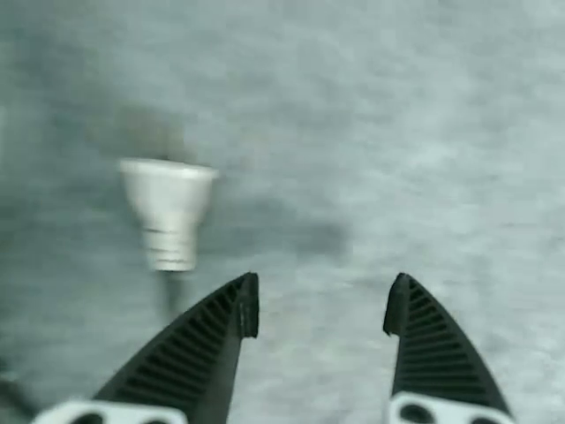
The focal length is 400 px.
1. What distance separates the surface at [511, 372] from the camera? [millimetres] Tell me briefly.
The estimated depth of the surface at [511, 372] from the camera is 153 millimetres.
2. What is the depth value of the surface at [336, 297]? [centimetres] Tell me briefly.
The distance from the camera to the surface at [336, 297] is 15.3 centimetres.
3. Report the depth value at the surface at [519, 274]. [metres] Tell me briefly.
The surface at [519, 274] is at a depth of 0.147 metres.
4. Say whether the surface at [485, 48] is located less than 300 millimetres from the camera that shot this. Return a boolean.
true
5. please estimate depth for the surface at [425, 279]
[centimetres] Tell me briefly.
The distance from the camera to the surface at [425, 279] is 14.9 centimetres.
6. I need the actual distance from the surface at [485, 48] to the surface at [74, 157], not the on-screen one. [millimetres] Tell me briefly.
The distance separating the surface at [485, 48] and the surface at [74, 157] is roughly 153 millimetres.
